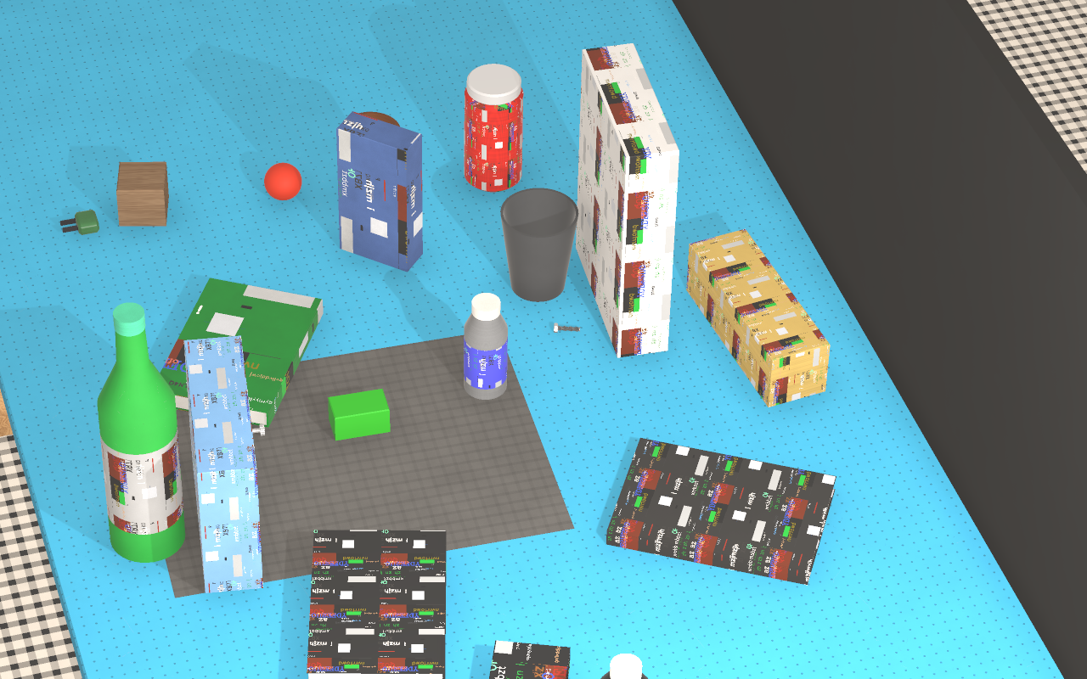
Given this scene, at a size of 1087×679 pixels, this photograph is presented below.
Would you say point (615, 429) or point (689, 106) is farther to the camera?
point (689, 106)

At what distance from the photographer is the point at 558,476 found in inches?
135.56

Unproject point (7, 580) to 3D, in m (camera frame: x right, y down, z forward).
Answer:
(-0.699, 0.314, 4.329)

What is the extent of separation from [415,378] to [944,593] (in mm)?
621

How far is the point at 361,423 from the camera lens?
346.9 centimetres

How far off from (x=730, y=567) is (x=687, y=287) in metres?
0.428

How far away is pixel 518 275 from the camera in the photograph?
3.628 metres

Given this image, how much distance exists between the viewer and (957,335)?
3.349 metres

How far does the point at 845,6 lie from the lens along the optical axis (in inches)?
137.15

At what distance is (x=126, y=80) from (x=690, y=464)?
0.926m

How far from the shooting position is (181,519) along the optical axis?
3.337 metres

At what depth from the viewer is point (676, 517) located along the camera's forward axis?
337.4 centimetres

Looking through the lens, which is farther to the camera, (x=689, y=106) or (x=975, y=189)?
(x=689, y=106)

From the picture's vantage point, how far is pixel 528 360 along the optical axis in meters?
3.577

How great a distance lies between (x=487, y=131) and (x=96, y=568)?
719 millimetres

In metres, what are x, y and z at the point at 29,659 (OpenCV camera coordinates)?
(-0.654, 0.408, 4.225)

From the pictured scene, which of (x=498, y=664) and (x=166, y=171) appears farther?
(x=166, y=171)
